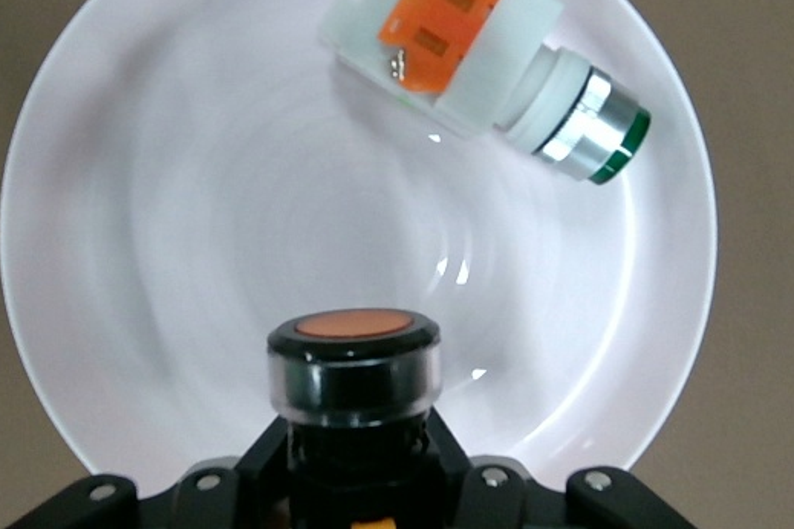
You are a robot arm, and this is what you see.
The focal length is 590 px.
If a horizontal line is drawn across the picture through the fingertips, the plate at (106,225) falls above it.
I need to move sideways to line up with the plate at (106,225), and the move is 7 cm to the left.
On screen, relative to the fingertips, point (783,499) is lower.
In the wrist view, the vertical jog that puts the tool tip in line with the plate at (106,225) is 6 cm up.
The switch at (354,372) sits 7 cm from the gripper's fingertips.
